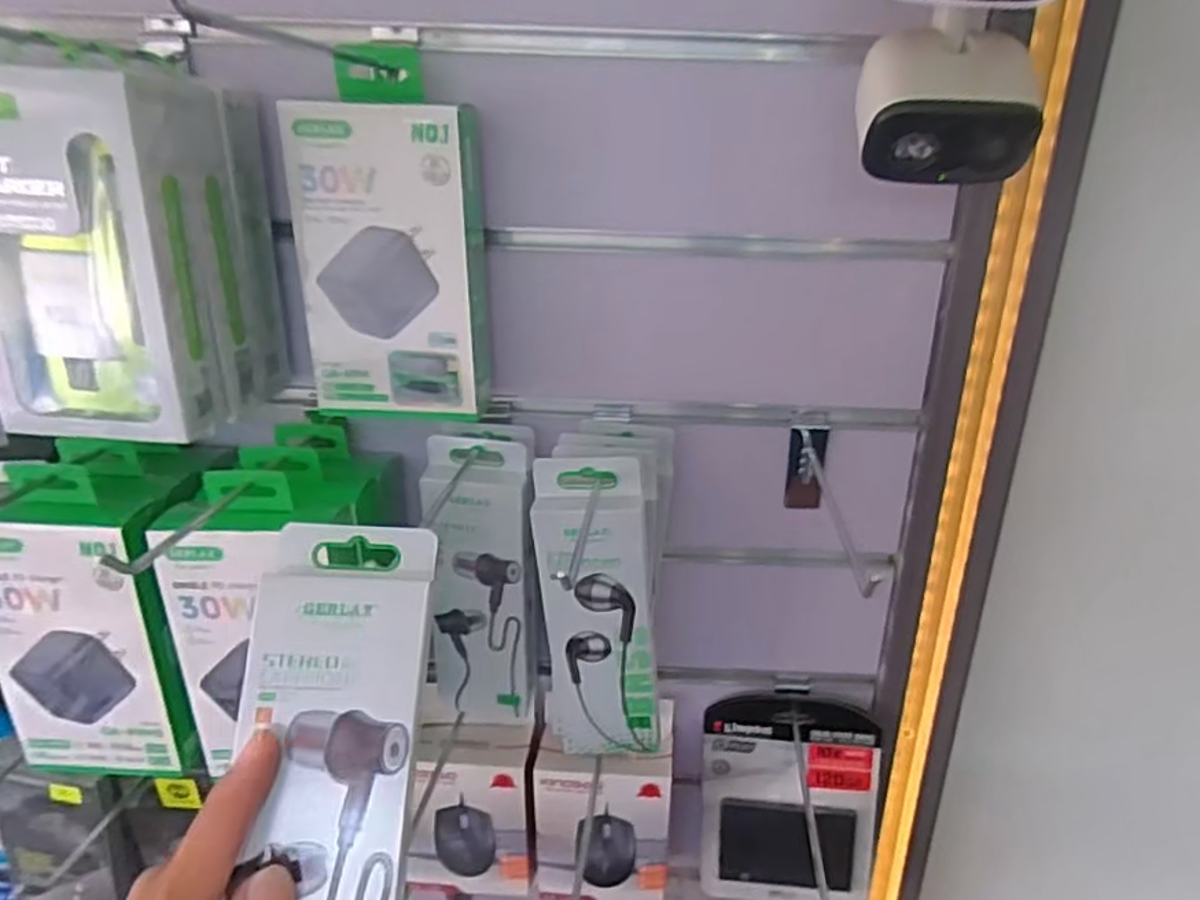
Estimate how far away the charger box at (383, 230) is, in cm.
42.2
